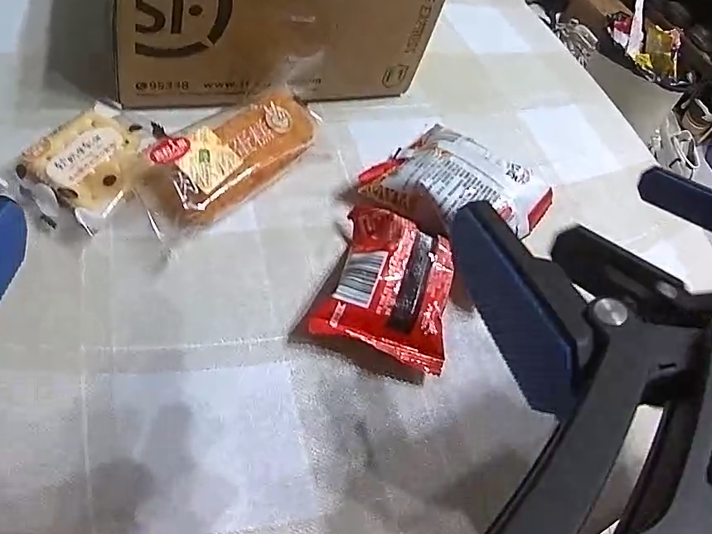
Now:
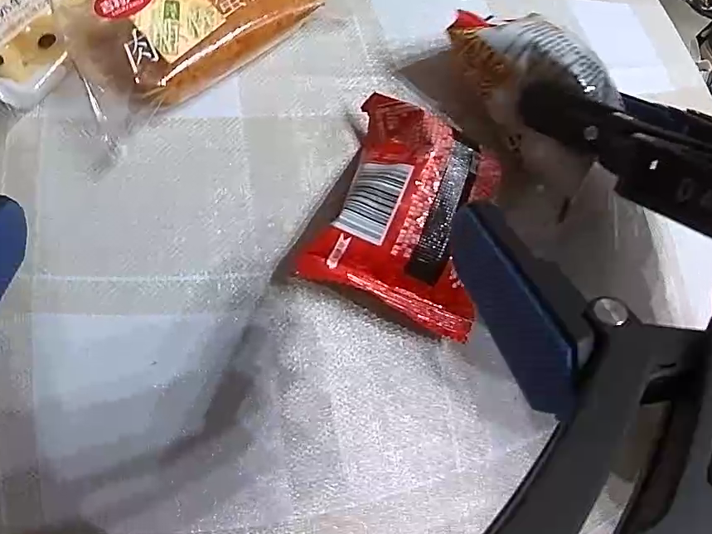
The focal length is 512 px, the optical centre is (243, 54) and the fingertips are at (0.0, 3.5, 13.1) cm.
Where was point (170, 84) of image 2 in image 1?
[206, 208]
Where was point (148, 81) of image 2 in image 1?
[192, 207]
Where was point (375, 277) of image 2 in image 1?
[366, 331]
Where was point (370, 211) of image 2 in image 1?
[359, 285]
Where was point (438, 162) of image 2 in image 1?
[406, 248]
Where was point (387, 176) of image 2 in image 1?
[369, 261]
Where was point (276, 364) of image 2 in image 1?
[292, 402]
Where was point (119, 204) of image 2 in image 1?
[172, 295]
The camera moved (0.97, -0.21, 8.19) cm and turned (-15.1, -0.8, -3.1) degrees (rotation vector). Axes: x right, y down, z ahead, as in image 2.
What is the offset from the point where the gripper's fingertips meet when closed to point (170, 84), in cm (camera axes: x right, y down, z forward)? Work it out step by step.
In image 1: (206, 208)
Lens distortion: small
Corrected for the turn = (206, 208) rotated by (15.1, 0.8, 3.1) degrees = (210, 67)
Parallax in x = 210 - 170 = 40 px
Pixels from centre = 210 - 243 = -33 px
Depth = (focal length * move right - pixels from centre * move ahead) / parallax = (512 * 0.97 - (-33) * 8.19) / 40 = (496.64 - (-270.27)) / 40 = 766.91 / 40 = 19.2 cm
Right of the camera = (x - centre x) * depth / focal length = (170 - 243) * 19.2 / 512 = -2.7 cm
Down from the camera = (y - centre y) * depth / focal length = (84 - 54) * 19.2 / 512 = 1.1 cm
Offset = (right, down, depth) - fingertips = (-2.7, 1.1, 19.2) - (0.0, 3.5, 13.1) = (-2.7, -2.4, 6.1) cm
If I closed now, would that point be between the fingertips? no
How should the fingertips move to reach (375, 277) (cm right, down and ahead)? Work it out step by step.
In image 1: (366, 331)
Lens distortion: too large to triangulate
Depth by eye ≈ 16.4 cm
Right of the camera ≈ 4.7 cm
Down from the camera ≈ 7.9 cm
Offset = (right, down, depth) - fingertips = (4.7, 7.9, 16.4) - (0.0, 3.5, 13.1) = (4.7, 4.4, 3.3) cm
If I closed now, would that point be between the fingertips? no
